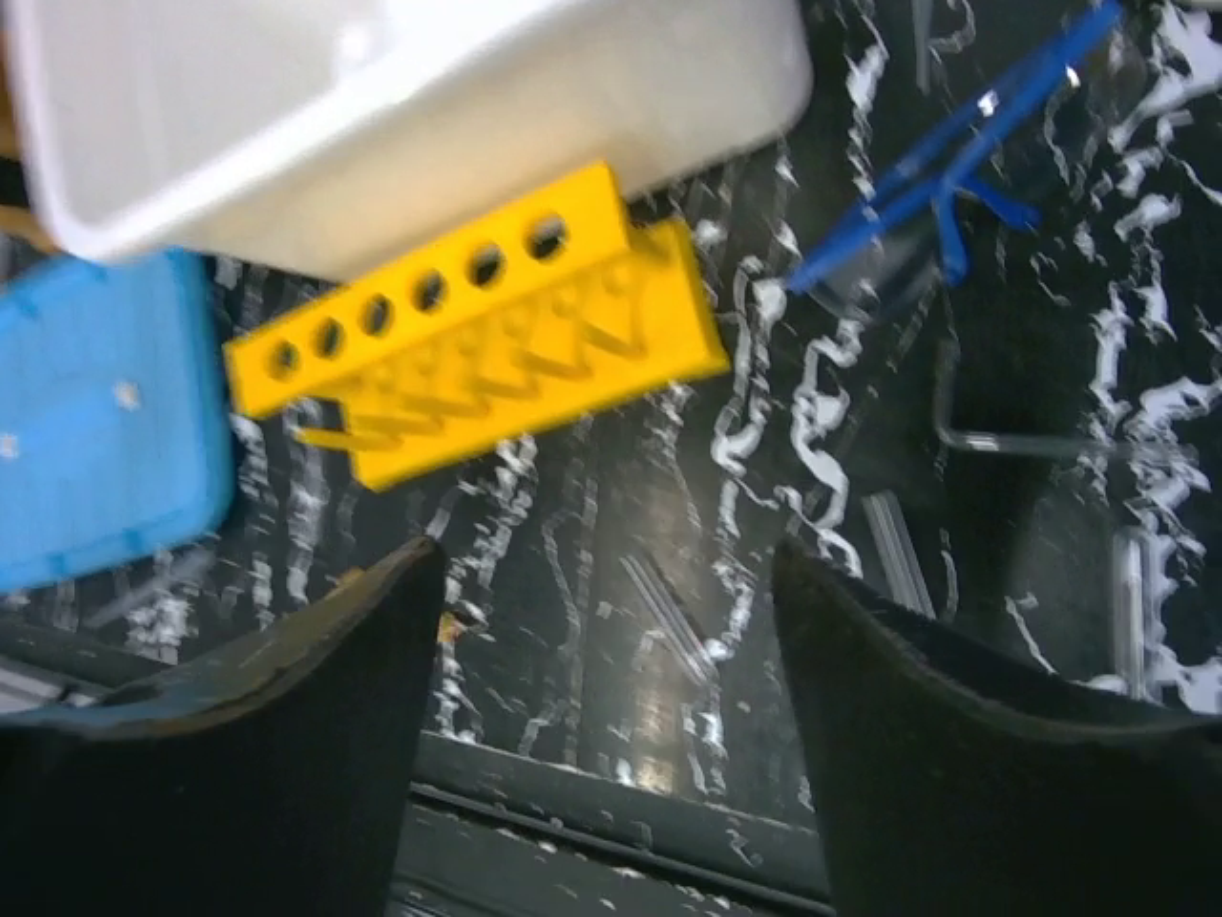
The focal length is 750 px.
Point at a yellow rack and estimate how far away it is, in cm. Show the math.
Position in the image: (545, 314)
Opposite edges: (242, 412), (691, 256)
Apparent span = sqrt((691 - 242)^2 + (412 - 256)^2) = 475 px
Physical span: about 24.4 cm
Depth = focal length * physical span / apparent span = 750 * 24.4 / 475 = 38.5 cm
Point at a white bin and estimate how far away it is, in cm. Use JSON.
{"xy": [298, 134], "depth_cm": 25.4}
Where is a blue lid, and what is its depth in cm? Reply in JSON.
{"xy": [117, 463], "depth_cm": 55.7}
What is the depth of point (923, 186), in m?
0.305
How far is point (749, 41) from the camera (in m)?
0.284
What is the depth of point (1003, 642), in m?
0.321
